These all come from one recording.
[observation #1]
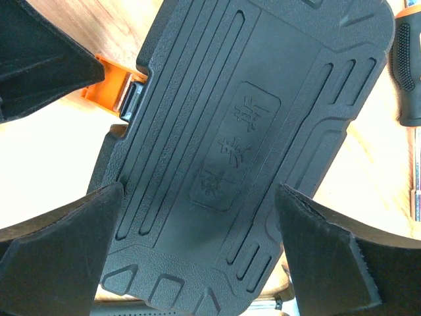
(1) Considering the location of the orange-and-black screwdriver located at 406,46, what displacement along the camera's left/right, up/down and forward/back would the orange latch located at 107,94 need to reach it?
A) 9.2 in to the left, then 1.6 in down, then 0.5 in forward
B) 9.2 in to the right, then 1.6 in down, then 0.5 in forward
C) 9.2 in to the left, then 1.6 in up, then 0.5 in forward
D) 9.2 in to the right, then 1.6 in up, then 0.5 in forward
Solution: D)
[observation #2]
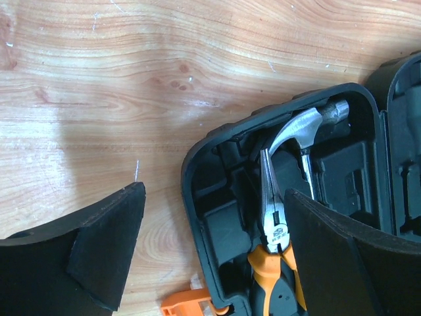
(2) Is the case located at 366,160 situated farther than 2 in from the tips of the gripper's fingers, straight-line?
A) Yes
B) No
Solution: A)
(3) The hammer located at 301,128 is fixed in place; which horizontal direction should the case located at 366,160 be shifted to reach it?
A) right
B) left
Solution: B)
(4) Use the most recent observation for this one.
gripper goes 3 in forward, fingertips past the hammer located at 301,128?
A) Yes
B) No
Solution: A)
